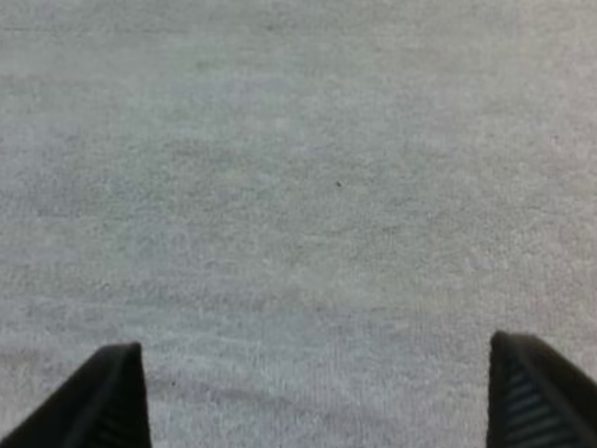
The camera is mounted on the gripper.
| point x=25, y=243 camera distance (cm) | 44.0 |
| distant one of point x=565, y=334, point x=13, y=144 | point x=13, y=144 |
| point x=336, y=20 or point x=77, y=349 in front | point x=77, y=349 |
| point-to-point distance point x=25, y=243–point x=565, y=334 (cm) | 26.8 |
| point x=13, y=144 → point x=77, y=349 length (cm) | 15.8 |
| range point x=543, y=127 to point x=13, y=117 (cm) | 30.5 |
